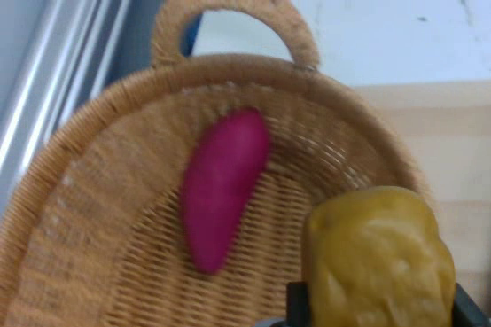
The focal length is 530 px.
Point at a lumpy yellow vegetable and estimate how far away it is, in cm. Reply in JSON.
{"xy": [378, 269], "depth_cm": 15.0}
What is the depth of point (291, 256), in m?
0.374
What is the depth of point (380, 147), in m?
0.321
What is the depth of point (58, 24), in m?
0.450
